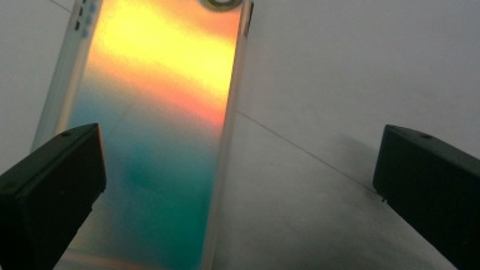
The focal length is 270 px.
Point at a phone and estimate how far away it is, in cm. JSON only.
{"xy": [153, 88], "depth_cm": 11.4}
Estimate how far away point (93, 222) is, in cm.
10.7
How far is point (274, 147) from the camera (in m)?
0.106
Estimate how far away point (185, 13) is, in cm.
12.0
